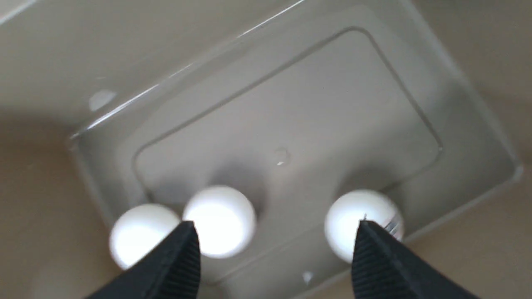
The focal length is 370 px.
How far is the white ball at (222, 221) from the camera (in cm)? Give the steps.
Actual size: about 4.0 cm
Edges: (205, 189), (239, 252)
Apparent size = sqrt((239 - 205)^2 + (252 - 189)^2) = 72 px
Distance = focal length * actual size / apparent size = 370 * 4.0 / 72 = 20.6 cm
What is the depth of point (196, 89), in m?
0.247
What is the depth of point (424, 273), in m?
0.084
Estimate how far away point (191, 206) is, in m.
0.209
